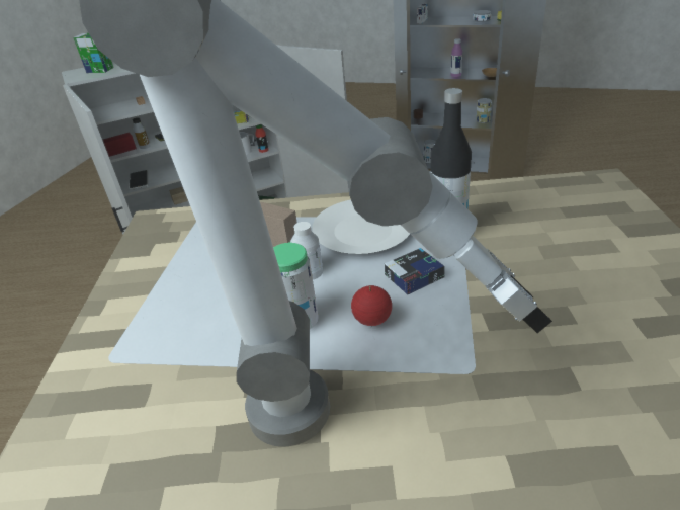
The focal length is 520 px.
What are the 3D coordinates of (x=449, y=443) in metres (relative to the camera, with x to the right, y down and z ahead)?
(0.146, 0.250, 0.682)

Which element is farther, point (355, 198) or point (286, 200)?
point (286, 200)

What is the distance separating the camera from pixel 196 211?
1.707ft

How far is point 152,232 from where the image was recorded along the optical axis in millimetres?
1183

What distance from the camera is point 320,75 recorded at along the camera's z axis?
2122mm

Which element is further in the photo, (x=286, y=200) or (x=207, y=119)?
(x=286, y=200)

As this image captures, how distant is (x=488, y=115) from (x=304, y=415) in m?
2.340

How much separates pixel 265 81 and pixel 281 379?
353mm

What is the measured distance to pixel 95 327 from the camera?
0.938m

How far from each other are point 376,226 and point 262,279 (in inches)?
22.61

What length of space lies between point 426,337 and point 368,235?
12.37 inches

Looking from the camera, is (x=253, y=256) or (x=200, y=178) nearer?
(x=200, y=178)

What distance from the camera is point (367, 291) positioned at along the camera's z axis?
84.8 centimetres

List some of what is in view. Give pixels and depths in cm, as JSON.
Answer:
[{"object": "box", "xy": [414, 270], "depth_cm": 93.8}, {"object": "plate", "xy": [354, 231], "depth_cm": 110.4}]

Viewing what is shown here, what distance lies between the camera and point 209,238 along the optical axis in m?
0.533

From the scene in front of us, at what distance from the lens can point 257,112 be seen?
0.482m

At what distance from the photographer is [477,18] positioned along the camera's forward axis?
7.932 ft

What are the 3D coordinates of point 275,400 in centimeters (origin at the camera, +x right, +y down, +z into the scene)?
(-8.1, 18.3, 65.7)
